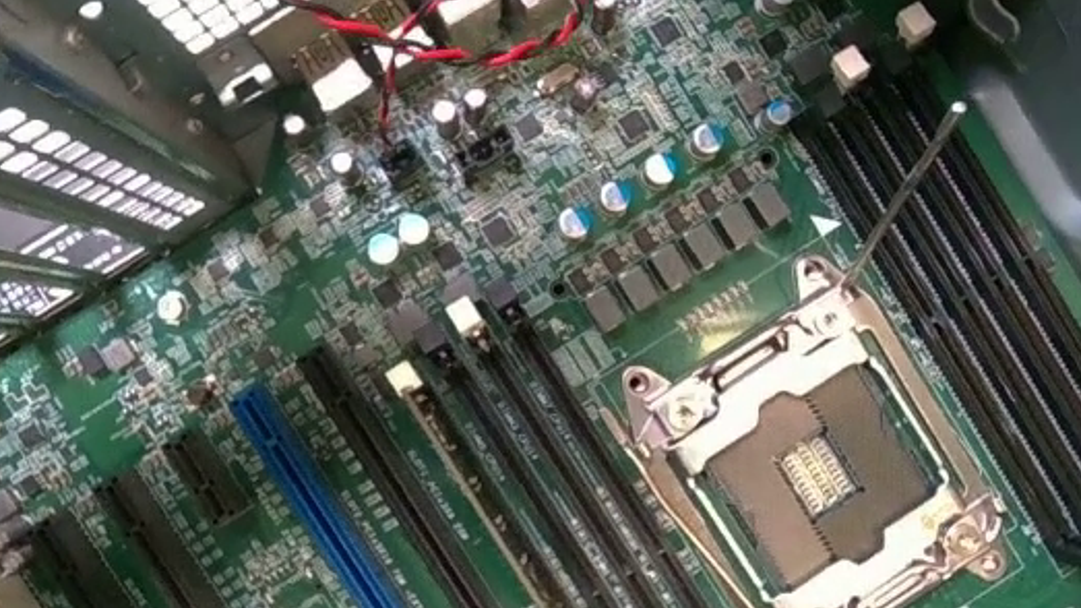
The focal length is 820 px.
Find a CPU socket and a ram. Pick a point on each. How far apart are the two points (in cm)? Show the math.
CPU socket: at (817, 474), depth: about 22.1 cm
Ram: at (486, 499), depth: about 21.5 cm
Offset in the image plane: about 9.0 cm
Depth offset = 22.1 - 21.5 = 0.6 cm
Straight-line distance = sqrt(offset in the image plane^2 + depth offset^2) = sqrt(9.0^2 + 0.6^2) = 9.0 cm
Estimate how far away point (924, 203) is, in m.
0.221
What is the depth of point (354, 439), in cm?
20.7
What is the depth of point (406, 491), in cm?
20.9
